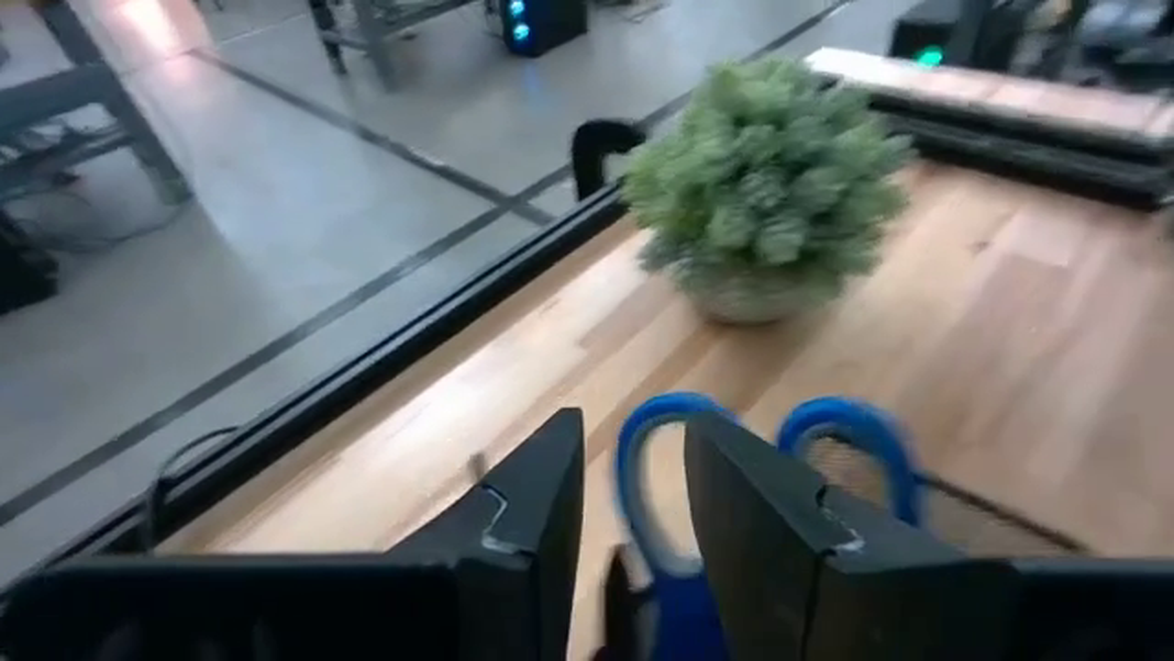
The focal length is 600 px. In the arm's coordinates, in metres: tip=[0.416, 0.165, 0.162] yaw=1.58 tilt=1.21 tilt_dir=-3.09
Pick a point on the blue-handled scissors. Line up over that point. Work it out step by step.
Blue-handled scissors: at (685, 616)
Where the gripper would land: (662, 598)
Error right in the picture ~ 0.005 m
Error up in the picture ~ -0.004 m
Picture right, in the arm's axes = (cos(yaw), sin(yaw)) = (cos(1.58), sin(1.58)) = (-0.009, 1.000)
Picture up, in the arm's axes = (-sin(yaw), cos(yaw)) = (-1.000, -0.009)
Move = error right * picture right + error up * picture up = 0.005 * (-0.009, 1.000) + (-0.004) * (-1.000, -0.009) = (0.004, 0.005) m
New position = tip + move = (0.416, 0.165) + (0.004, 0.005) = (0.420, 0.170) m
Length of the move = sqrt(0.004**2 + 0.005**2) = 0.006 m
Already lined up (within 0.02 m)? 0.006 < 0.02, so yes
